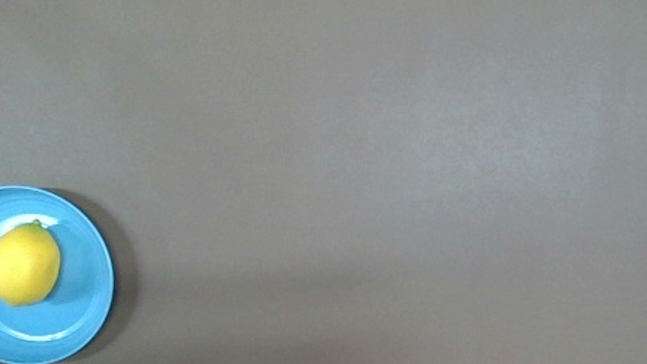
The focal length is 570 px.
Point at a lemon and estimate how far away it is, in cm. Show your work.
Location: (22, 268)
Opposite edges: (6, 233), (39, 300)
Size in the image = sqrt((39 - 6)**2 + (300 - 233)**2) = 75 px
True size ~ 7.7 cm
Depth = focal length * true size / size in the image = 570 * 7.7 / 75 = 58.5 cm
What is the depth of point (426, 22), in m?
0.60
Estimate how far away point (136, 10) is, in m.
0.60
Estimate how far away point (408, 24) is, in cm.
59.8
